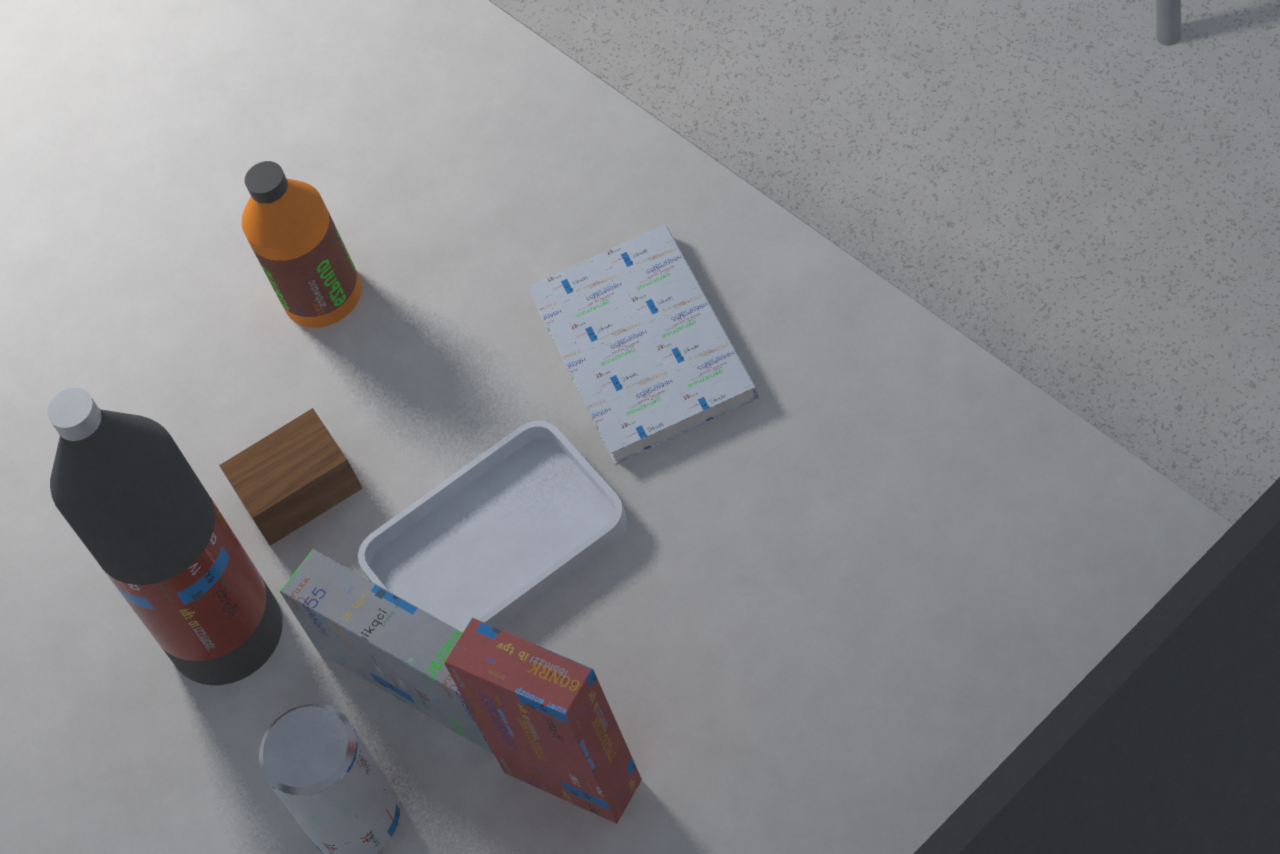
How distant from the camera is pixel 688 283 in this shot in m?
1.93

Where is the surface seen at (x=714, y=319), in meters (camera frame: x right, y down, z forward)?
(0.056, -0.081, 1.912)

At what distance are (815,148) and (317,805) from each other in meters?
1.40

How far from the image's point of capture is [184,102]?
215.1 cm

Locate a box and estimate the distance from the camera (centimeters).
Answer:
(380,639), 172.5 centimeters

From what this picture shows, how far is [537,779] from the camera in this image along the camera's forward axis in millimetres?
1732

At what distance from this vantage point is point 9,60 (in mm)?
2216

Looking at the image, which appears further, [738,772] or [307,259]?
[307,259]

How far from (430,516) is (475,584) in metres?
0.07

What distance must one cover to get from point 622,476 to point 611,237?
22.1 cm

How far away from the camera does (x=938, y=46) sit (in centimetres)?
291.9

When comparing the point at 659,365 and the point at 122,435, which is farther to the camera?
the point at 659,365

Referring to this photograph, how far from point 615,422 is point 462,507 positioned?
5.12 inches

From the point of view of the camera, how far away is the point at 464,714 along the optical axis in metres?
1.73

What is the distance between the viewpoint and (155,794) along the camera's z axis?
1.80m

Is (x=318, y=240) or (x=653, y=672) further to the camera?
(x=318, y=240)

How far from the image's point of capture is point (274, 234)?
190.4 centimetres

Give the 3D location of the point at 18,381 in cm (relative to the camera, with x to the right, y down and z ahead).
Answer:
(-49.8, -3.6, 202.4)

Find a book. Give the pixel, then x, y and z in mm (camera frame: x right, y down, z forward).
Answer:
(642, 343), at (2, -63, 1912)
